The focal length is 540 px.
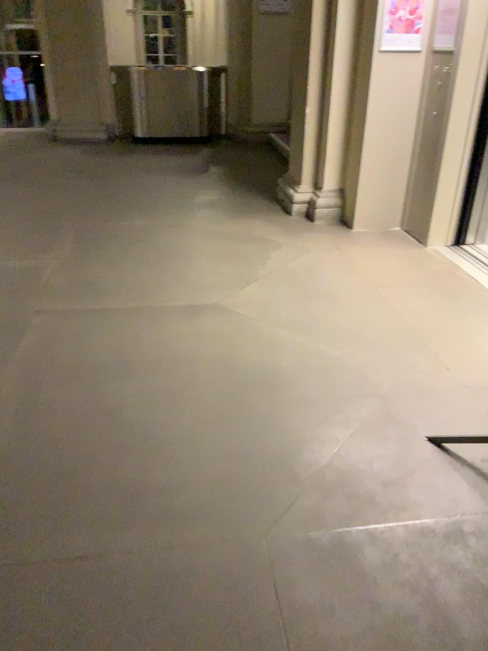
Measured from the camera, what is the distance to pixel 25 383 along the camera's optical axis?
7.99 ft

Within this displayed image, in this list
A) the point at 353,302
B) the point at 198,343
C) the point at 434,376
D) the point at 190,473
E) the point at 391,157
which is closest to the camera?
the point at 190,473

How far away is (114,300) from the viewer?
3227mm

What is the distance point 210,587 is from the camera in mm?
1550

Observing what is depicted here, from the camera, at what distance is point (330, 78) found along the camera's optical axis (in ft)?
14.3

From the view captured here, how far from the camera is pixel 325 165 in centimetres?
462

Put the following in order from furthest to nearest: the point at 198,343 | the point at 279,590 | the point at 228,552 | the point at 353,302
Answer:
1. the point at 353,302
2. the point at 198,343
3. the point at 228,552
4. the point at 279,590

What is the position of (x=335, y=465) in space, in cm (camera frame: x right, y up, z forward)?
(34, -54, 201)

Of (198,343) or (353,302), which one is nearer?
(198,343)

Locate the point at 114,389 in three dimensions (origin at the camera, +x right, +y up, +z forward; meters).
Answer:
(-0.57, -0.31, 2.41)

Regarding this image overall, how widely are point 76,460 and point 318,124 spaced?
11.9 ft

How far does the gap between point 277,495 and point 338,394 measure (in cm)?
68

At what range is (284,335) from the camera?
2879 millimetres

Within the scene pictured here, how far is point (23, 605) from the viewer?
150cm

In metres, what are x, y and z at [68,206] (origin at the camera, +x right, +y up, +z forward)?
(-1.59, 1.02, 4.95)

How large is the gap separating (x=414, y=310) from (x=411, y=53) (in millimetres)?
2054

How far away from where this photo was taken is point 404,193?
174 inches

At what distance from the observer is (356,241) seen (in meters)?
4.28

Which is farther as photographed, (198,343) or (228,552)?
(198,343)

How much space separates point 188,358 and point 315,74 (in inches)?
118

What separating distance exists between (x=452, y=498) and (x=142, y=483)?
107 cm

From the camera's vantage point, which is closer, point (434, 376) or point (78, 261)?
point (434, 376)

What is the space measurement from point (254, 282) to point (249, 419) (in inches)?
56.2
